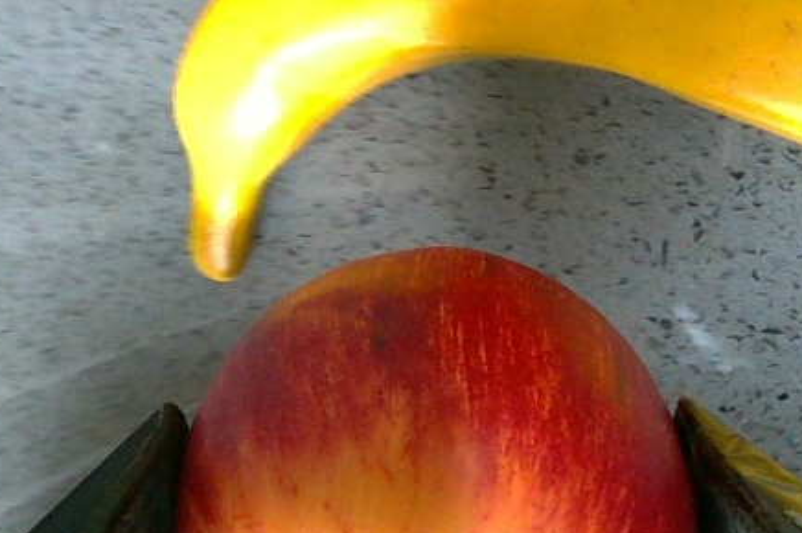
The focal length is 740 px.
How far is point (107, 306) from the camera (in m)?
0.229
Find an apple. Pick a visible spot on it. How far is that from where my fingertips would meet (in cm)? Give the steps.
Where the fingertips would meet: pixel (418, 428), depth ~ 10.2 cm
Apple: pixel (438, 497), depth ~ 7.0 cm
Ahead = object depth - fingertip depth = 7.0 - 10.2 = -3.2 cm
Right of the fingertips ~ -0.1 cm
Down from the fingertips ~ 0.0 cm
Total distance = sqrt(ahead**2 + right**2 + down**2) = sqrt((-3.2)**2 + (-0.1)**2 + 0.0**2) = 3.2 cm
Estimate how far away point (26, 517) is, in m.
0.259
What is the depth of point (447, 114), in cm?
17.7
